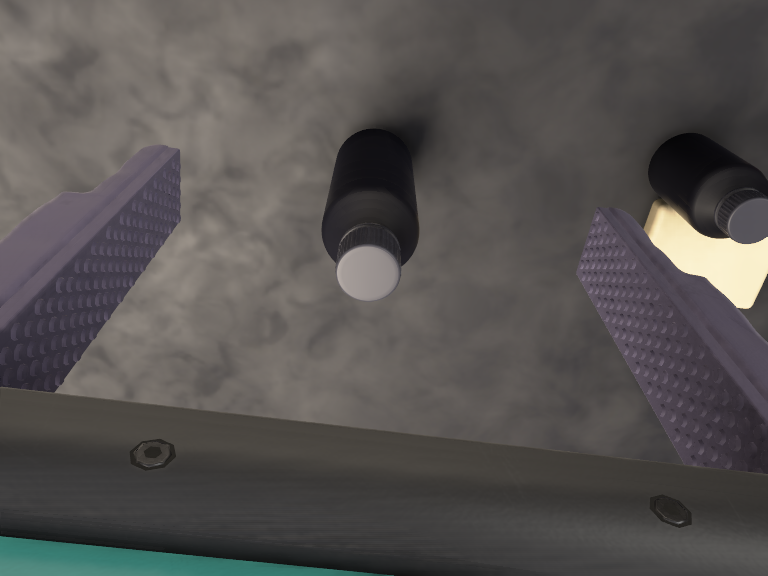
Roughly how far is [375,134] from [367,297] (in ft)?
0.420

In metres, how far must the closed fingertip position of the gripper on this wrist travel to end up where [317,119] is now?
0.180

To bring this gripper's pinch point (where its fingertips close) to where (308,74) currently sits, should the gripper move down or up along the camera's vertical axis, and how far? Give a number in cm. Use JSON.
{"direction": "up", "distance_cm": 9.2}

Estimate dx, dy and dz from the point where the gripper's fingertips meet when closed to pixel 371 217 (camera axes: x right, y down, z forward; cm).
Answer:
(-0.6, -0.6, 6.9)

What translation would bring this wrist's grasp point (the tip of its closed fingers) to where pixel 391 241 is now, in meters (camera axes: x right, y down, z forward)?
(0.002, 0.005, 0.054)

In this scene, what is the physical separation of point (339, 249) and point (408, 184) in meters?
0.064

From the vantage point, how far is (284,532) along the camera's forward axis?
6.5cm

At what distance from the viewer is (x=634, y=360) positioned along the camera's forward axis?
0.166m

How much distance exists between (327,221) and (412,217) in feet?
0.122

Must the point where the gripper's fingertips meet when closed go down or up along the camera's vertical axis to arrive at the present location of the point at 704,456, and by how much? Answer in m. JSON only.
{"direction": "down", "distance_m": 0.057}

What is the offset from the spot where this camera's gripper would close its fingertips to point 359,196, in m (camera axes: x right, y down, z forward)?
(-0.011, -0.015, 0.072)

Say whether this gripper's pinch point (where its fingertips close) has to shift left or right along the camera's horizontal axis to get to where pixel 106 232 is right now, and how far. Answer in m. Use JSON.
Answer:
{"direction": "left", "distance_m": 0.063}

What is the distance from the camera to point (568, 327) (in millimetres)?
431

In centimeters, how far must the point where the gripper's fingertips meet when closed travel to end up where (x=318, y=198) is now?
18.9

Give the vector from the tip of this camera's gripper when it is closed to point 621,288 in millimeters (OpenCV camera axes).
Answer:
(63, 24, -29)

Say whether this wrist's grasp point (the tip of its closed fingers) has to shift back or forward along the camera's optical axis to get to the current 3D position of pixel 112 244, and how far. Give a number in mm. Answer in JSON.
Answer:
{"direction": "back", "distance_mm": 58}

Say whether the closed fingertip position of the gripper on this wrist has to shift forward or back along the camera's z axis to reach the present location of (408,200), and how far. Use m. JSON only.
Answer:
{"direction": "forward", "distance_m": 0.081}

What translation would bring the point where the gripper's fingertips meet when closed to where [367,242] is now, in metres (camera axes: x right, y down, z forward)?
(-0.007, 0.006, 0.045)

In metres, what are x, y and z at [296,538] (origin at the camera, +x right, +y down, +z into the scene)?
(-0.009, 0.025, 0.064)

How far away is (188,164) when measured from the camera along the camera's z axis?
380mm
